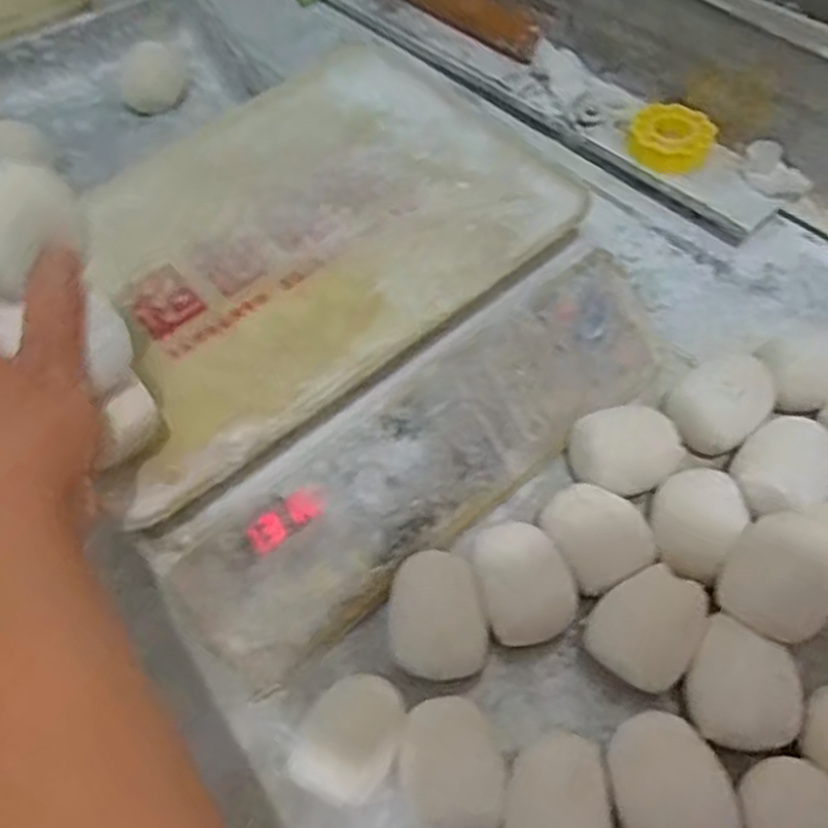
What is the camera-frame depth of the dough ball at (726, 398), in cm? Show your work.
Edges: (677, 430), (770, 372)
Actual span across the line of sight ≈ 6.7 cm
Span in pixels = √((770 − 677)² + (430 − 372)²) = 110 px
Focal length ≈ 810 px
Distance = focal length × actual span ÷ span in pixels = 810 × 6.7 ÷ 110 = 49.3 cm
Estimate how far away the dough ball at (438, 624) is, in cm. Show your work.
Edges: (438, 550), (438, 681)
Actual span across the line of sight ≈ 7.2 cm
Span in pixels = 681 − 550 = 131 px
Distance = focal length × actual span ÷ span in pixels = 810 × 7.2 ÷ 131 = 44.5 cm
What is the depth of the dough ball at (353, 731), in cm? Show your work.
Edges: (379, 676), (319, 797)
Actual span across the line of sight ≈ 6.8 cm
Span in pixels = √((379 − 319)² + (797 − 676)²) = 135 px
Distance = focal length × actual span ÷ span in pixels = 810 × 6.8 ÷ 135 = 40.8 cm
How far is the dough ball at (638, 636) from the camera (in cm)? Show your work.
Edges: (690, 580), (631, 685)
Actual span across the line of sight ≈ 6.4 cm
Span in pixels = √((690 − 631)² + (685 − 580)²) = 120 px
Distance = focal length × actual span ÷ span in pixels = 810 × 6.4 ÷ 120 = 43.2 cm
